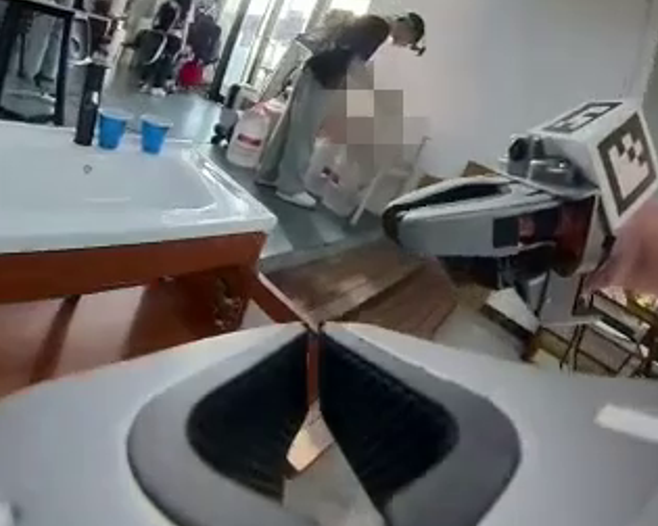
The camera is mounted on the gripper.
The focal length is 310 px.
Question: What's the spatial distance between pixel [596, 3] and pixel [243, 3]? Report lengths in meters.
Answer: 4.41

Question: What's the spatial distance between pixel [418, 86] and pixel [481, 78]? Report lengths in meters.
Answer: 0.51

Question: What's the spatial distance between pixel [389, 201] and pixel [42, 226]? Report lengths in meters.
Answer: 2.27

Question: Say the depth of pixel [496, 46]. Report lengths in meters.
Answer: 1.84

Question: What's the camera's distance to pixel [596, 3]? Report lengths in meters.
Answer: 1.35

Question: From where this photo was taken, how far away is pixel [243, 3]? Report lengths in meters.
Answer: 3.47

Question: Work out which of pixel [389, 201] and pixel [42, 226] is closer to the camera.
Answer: pixel [42, 226]

